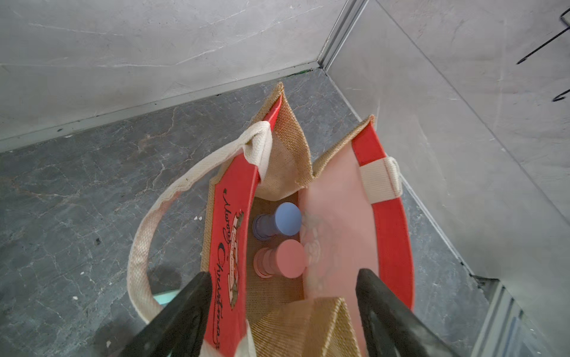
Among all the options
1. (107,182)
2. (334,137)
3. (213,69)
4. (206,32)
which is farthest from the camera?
(334,137)

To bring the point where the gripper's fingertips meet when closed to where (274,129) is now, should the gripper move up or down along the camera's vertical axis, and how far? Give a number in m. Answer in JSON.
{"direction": "up", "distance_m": 0.086}

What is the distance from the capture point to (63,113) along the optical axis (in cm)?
31.6

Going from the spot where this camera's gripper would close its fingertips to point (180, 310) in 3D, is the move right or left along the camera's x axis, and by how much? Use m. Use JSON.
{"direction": "left", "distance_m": 0.036}

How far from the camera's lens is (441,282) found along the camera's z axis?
17.73 inches

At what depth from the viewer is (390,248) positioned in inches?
7.16

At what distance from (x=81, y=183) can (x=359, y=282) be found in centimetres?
40.3

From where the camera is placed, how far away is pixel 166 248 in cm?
30.6

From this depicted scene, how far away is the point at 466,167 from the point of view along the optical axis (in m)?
0.457

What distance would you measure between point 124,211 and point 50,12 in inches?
9.55

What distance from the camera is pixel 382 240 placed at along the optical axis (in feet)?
0.622

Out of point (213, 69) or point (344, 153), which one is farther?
point (213, 69)

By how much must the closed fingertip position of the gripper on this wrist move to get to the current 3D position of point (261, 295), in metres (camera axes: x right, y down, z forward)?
(-0.036, 0.134, 0.221)

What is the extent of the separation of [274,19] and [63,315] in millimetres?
552

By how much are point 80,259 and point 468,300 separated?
2.439 feet

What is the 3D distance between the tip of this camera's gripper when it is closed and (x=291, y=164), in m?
0.121

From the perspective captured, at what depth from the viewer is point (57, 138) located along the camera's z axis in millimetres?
313

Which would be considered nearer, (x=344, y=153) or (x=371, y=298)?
(x=371, y=298)

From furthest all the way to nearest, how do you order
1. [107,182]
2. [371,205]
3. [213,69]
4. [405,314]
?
[213,69] → [107,182] → [371,205] → [405,314]

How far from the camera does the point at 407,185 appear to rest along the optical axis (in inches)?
21.85

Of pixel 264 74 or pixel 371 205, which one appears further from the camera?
pixel 264 74

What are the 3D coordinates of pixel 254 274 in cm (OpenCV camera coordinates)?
(-4.8, 15.8, 32.7)

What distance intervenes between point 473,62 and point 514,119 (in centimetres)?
12.6

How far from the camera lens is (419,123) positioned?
1.625 feet

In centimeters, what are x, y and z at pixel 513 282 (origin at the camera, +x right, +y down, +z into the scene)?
(54.6, 24.9, 47.4)

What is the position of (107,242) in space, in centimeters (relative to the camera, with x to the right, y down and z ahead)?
(-25.4, 9.6, 28.5)

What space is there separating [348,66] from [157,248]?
1.999 feet
